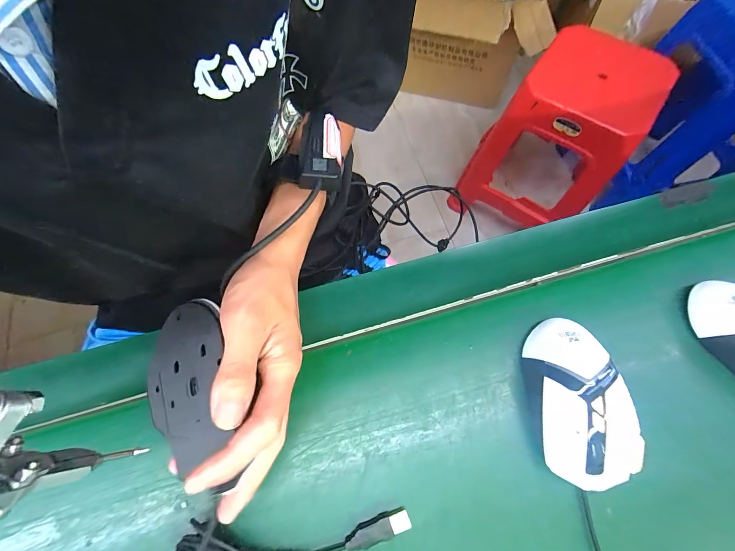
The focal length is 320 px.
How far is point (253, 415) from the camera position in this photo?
18.0cm

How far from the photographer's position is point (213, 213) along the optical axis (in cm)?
25.9

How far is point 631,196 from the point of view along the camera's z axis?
1091 millimetres

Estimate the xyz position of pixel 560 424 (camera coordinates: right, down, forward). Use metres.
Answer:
(0.141, 0.109, 0.236)

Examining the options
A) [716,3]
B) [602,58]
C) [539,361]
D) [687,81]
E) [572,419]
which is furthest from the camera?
[687,81]

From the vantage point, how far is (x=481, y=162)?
0.990m

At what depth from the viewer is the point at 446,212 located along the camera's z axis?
3.897 feet

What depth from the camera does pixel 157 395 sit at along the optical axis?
21.5cm

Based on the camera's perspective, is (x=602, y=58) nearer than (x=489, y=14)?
Yes

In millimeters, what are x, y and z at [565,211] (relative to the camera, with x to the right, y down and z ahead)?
(571, -184, 930)

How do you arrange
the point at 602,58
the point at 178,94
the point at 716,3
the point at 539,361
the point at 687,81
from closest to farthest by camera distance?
the point at 178,94, the point at 539,361, the point at 602,58, the point at 716,3, the point at 687,81

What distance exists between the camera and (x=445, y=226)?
1.178 m

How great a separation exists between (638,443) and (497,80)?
157.0 cm

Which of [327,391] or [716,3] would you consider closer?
[327,391]

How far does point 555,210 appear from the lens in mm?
956

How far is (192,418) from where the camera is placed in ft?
0.642

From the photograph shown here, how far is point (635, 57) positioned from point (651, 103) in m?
0.122

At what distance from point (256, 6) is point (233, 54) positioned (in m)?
0.027

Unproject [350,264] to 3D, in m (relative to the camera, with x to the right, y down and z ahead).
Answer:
(-0.026, -0.017, 0.493)

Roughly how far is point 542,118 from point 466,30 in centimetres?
63.2

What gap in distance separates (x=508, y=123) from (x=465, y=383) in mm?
854

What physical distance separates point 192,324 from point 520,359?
0.847ft

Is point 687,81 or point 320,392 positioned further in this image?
point 687,81
